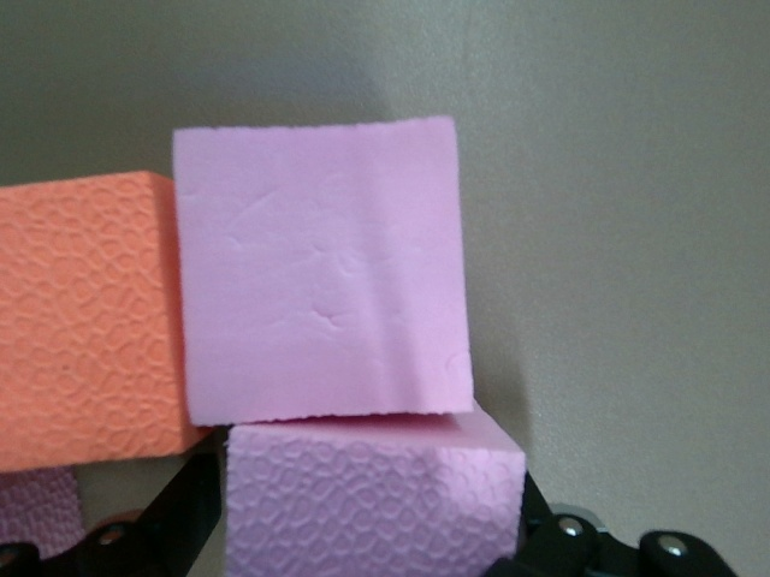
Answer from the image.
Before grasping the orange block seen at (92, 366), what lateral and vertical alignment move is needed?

5.4 cm to the left, then 5.0 cm up

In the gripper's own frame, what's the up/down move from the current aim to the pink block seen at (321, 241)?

7.7 cm up

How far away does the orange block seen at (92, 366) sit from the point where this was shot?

10.1 cm

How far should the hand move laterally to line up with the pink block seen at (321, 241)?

0.4 cm to the left

